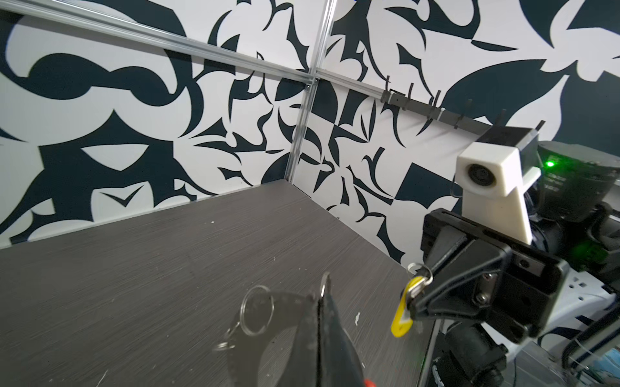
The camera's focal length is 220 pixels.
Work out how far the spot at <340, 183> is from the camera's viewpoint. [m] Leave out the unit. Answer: 0.89
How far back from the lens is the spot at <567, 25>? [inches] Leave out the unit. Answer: 19
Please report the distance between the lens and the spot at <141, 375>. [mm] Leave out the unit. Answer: 323
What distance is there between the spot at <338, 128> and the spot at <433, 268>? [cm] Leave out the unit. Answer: 73
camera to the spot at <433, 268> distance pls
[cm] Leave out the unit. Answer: 17
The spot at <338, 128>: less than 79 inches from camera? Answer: Yes
